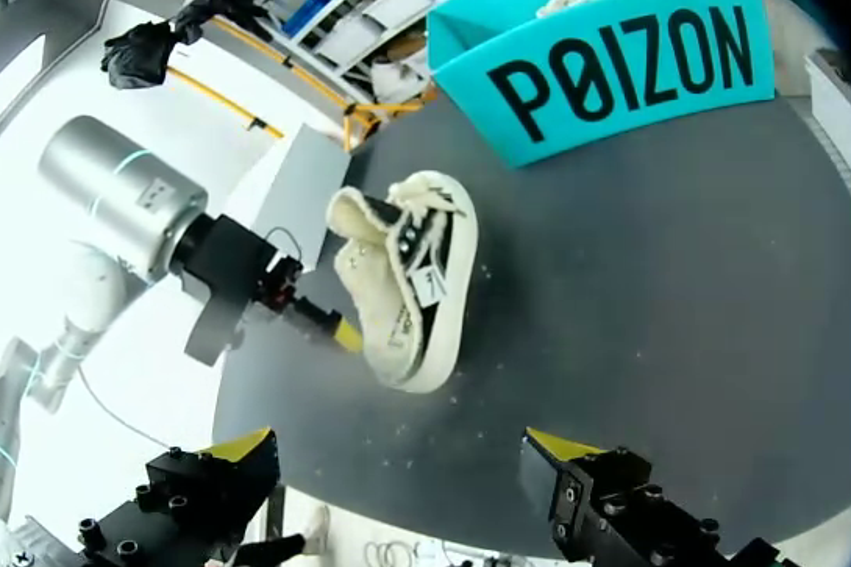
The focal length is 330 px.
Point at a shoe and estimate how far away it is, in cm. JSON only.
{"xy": [405, 261], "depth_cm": 29.4}
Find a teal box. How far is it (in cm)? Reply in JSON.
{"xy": [544, 89], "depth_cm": 23.9}
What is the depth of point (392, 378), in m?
0.298
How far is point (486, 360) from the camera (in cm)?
29.5
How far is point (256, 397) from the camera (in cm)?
58.0
